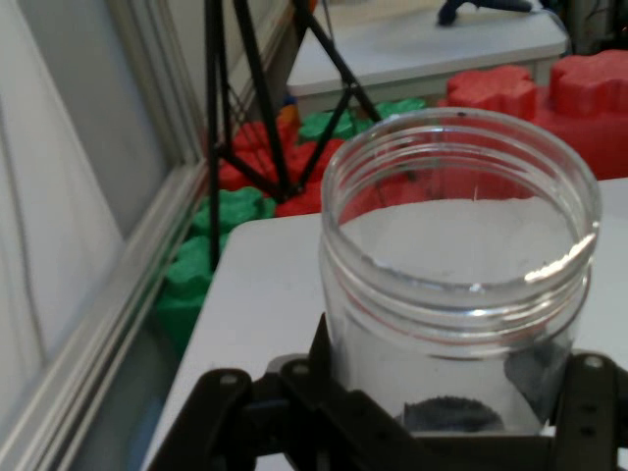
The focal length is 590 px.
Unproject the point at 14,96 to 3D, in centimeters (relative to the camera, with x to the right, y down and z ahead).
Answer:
(-37.8, -17.7, 75.6)

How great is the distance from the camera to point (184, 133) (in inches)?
46.11

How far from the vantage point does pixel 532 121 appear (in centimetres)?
86.3

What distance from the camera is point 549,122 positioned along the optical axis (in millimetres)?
858

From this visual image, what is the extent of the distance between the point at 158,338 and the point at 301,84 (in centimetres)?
65.1

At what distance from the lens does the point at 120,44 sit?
3.363ft

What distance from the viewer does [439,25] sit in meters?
1.54

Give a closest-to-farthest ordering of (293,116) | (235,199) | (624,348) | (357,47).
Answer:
(624,348)
(235,199)
(357,47)
(293,116)

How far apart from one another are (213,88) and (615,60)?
580 millimetres

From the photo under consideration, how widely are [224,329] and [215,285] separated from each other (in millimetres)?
93

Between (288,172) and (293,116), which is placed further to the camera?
(293,116)

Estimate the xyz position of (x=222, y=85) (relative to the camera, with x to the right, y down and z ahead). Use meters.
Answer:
(-0.162, -0.267, 1.055)

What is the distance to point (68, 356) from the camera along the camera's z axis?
737 millimetres

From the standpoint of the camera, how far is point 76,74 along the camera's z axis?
0.89 meters

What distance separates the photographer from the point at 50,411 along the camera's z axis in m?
0.66

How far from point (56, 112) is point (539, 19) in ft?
3.64

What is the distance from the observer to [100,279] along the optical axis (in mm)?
892

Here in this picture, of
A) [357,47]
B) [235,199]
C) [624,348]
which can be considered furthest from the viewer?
[357,47]

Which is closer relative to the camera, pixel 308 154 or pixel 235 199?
pixel 235 199

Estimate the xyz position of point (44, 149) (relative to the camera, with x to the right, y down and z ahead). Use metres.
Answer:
(-0.362, -0.117, 0.807)

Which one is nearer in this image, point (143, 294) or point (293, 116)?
point (143, 294)

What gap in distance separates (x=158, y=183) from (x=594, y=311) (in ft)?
2.57

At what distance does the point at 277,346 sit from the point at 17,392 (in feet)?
1.03
